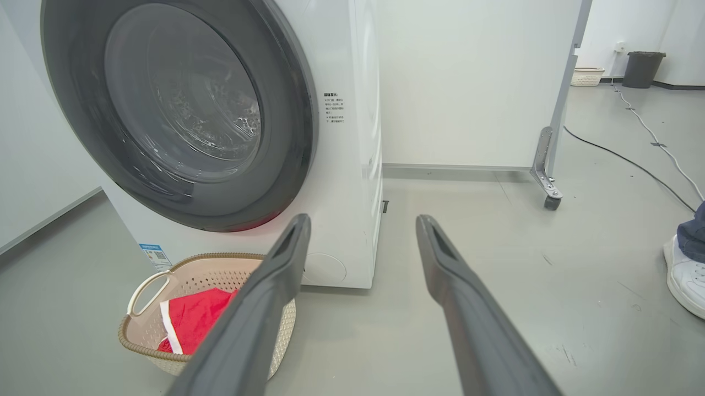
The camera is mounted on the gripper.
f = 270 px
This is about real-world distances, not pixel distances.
- distance pixel (477, 224) to pixel (216, 300): 30.3 inches.
- distance pixel (497, 126) to pixel (457, 161): 6.9 inches.
- real distance pixel (423, 121) to pixel (71, 369): 45.6 inches.
- lens-to-pixel (374, 327) distance: 23.1 inches.
